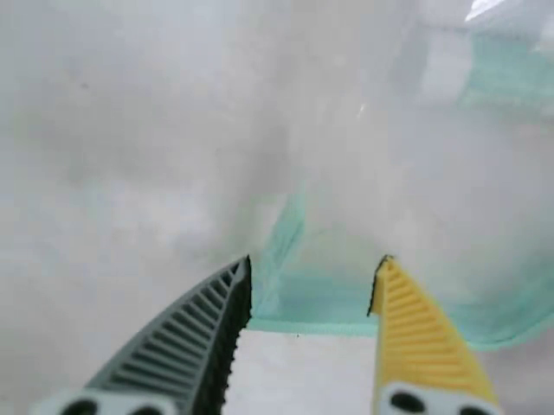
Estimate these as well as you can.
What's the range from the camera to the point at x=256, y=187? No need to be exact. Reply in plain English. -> Close to 148 mm.
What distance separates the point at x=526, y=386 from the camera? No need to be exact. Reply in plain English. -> Approximately 207 mm.
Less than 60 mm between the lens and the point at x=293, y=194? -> nope
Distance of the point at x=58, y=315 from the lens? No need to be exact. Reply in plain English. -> Approximately 186 mm.
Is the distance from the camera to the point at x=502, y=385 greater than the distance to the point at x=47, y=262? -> yep
